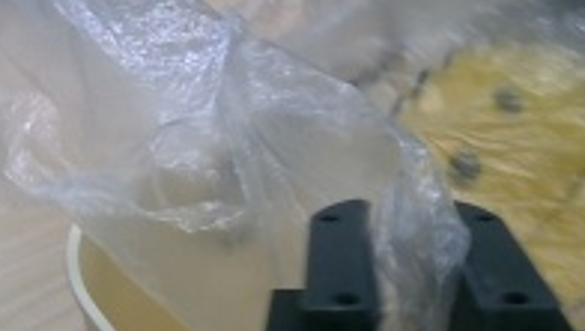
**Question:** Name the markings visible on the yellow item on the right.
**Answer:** Dark round spots

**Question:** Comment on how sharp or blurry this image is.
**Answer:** The image is blurry and low in detail overall.

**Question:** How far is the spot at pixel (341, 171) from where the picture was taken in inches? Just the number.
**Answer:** 5.5

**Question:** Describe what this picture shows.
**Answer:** Two dark gripper fingers hold crumpled clear plastic over a cream-coloured, rimmed container, with something yellow with dark spots under clear plastic at the right.

